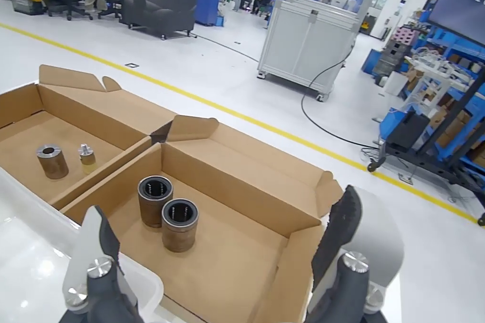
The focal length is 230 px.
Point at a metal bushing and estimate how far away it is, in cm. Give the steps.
Position in the image: (51, 161)
Edges: (45, 145), (60, 178)
Apparent size = √((60 − 45)² + (178 − 145)²) = 36 px
Actual size ≈ 6.2 cm
Depth = focal length × actual size ÷ apparent size = 230 × 6.2 ÷ 36 = 39.6 cm
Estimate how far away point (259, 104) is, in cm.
227.4
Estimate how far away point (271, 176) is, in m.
0.504
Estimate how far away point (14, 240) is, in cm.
31.6
